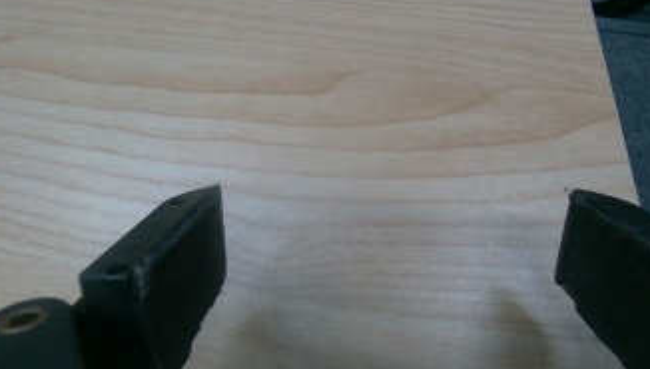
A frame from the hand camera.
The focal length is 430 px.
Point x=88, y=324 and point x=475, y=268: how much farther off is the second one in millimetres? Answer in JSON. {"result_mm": 52}
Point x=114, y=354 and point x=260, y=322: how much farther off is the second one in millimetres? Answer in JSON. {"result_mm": 44}
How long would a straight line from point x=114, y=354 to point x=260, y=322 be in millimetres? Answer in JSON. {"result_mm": 48}
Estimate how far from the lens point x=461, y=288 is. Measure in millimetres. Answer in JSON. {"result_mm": 114}
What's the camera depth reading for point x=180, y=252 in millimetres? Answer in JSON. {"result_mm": 76}
